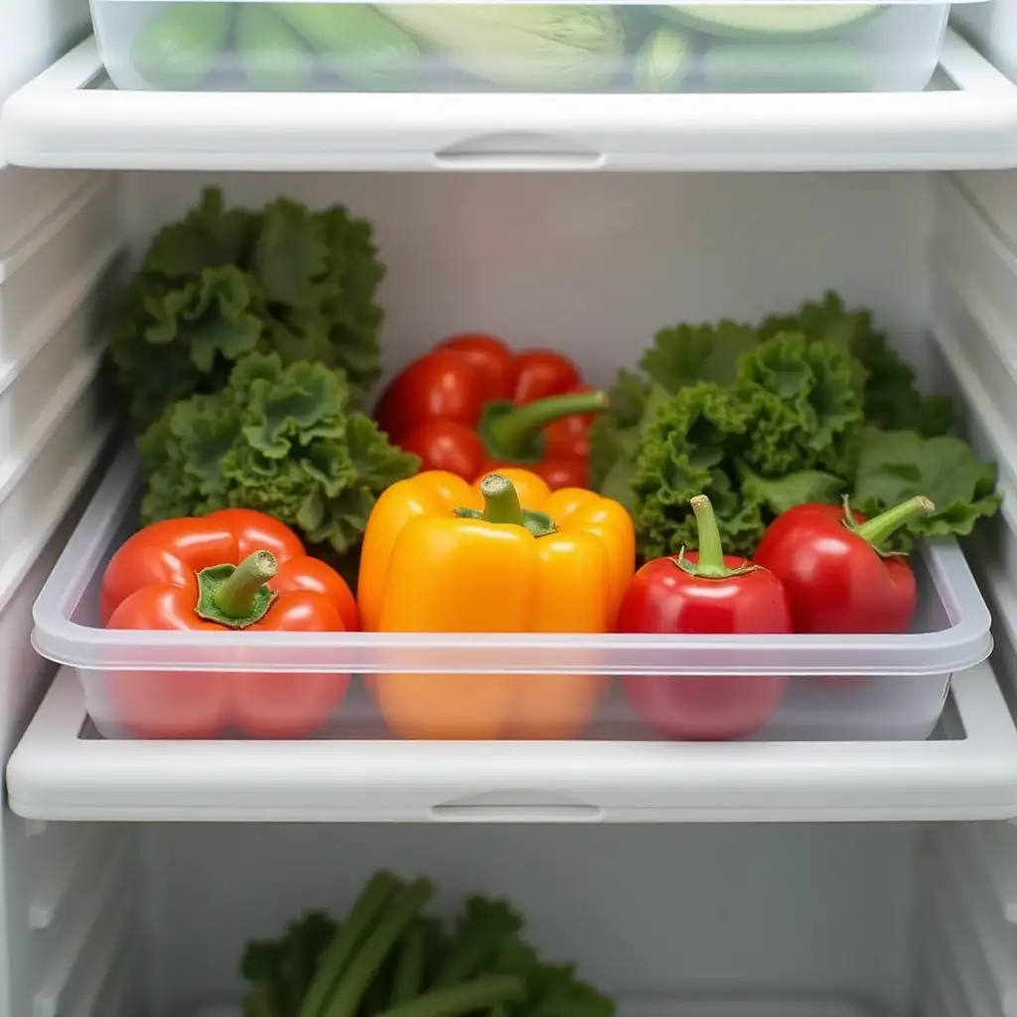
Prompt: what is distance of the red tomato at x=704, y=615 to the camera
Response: It's about 80.3 centimetres away.

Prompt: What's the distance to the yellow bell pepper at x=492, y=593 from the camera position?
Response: Roughly 80.6 centimetres from the viewpoint.

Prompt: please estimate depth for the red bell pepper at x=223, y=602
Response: Somewhere near 81.2 centimetres.

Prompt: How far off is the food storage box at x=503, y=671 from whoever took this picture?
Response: Its depth is about 79.6 centimetres.

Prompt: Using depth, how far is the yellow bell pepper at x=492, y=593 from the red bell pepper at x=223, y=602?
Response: Looks like 9.5 centimetres.

